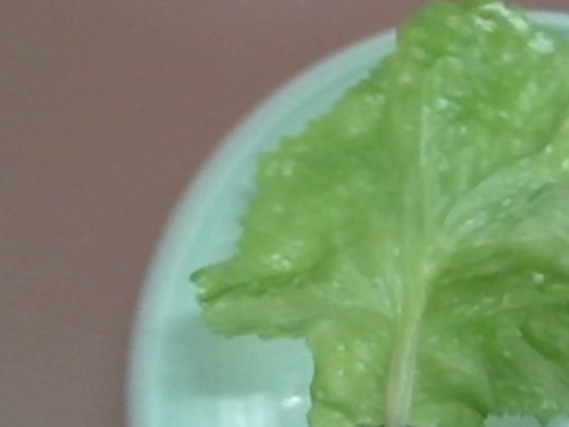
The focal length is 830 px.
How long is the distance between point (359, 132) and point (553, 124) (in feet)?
0.132

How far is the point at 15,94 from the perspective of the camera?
0.279 meters

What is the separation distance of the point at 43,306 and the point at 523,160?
151mm

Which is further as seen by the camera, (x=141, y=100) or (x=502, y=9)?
(x=141, y=100)

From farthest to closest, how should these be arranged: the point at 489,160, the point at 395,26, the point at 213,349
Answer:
1. the point at 395,26
2. the point at 213,349
3. the point at 489,160

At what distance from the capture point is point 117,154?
26.6 cm

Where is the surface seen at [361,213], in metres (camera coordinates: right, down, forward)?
(0.016, 0.000, 0.168)

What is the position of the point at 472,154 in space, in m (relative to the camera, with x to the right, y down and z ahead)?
(0.038, -0.012, 0.161)

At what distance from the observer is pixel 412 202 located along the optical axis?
6.37 inches

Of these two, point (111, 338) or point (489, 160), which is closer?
point (489, 160)

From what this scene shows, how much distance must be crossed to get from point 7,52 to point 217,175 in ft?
0.322

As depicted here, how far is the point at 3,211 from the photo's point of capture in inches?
10.39

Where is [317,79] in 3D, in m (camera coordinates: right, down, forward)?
(0.010, -0.039, 0.242)

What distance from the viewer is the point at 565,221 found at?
6.07 inches

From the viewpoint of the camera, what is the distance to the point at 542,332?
0.532ft

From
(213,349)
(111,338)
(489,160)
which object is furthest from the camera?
(111,338)

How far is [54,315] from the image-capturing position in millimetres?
250

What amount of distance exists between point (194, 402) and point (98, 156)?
0.295ft

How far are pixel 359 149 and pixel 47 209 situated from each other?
0.124 metres

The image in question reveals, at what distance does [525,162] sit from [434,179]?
19 millimetres

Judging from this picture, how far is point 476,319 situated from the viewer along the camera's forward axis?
16.3 cm

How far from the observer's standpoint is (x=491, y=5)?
0.170m

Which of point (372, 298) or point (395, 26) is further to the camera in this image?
point (395, 26)
